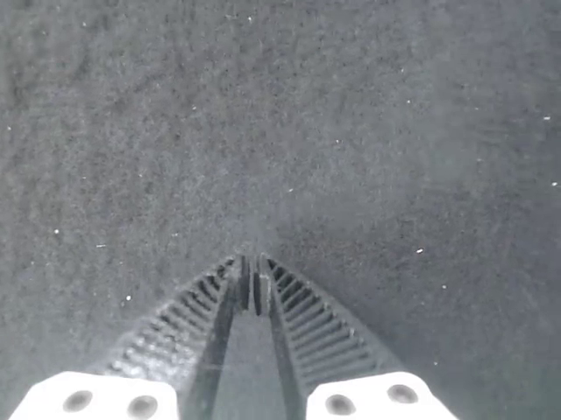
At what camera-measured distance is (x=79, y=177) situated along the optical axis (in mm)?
149

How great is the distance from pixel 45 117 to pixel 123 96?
32mm

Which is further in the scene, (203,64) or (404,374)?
(203,64)

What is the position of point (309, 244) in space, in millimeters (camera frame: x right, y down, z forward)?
(12, 14, 138)

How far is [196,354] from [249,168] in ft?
0.235

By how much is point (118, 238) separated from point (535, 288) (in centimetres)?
14.4

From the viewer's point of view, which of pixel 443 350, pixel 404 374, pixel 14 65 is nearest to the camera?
pixel 404 374

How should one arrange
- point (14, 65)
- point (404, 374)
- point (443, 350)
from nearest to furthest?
1. point (404, 374)
2. point (443, 350)
3. point (14, 65)

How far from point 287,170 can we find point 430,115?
5.3cm

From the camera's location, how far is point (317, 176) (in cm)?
14.0

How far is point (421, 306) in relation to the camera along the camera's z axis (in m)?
0.133

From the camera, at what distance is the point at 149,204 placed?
14.5 cm

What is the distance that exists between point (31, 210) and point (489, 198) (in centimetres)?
16.5

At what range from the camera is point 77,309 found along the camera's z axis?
0.146 meters

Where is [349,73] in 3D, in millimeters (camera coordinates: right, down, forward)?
(26, -46, 140)

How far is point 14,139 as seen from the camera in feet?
0.502

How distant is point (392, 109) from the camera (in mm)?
138

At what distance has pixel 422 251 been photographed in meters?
0.134

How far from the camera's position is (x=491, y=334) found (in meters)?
0.129

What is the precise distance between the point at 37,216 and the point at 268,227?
88mm

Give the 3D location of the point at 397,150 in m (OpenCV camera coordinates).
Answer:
(0.042, -0.019, 0.137)

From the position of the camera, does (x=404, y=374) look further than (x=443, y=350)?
No

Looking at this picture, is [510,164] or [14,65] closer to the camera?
[510,164]
